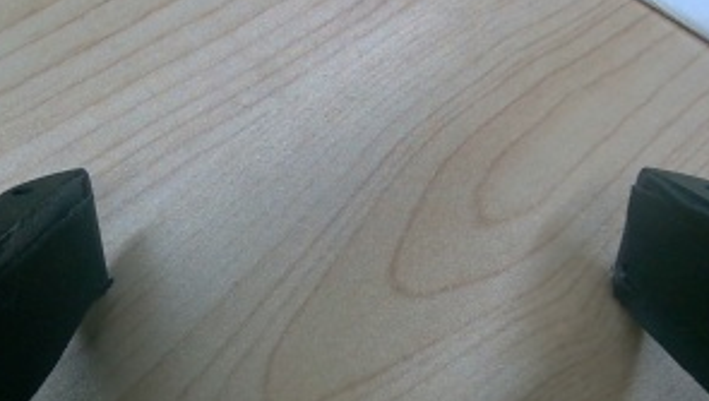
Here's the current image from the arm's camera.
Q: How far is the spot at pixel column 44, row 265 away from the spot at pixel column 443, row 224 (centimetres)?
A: 6.8 cm
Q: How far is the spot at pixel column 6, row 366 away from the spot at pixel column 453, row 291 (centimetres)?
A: 7.0 cm
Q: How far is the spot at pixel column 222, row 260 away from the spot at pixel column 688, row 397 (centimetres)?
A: 8.4 cm
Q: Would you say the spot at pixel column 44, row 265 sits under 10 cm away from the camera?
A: yes
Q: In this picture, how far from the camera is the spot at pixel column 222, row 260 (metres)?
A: 0.096 m
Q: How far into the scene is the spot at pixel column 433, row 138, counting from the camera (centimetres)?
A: 10.8 cm
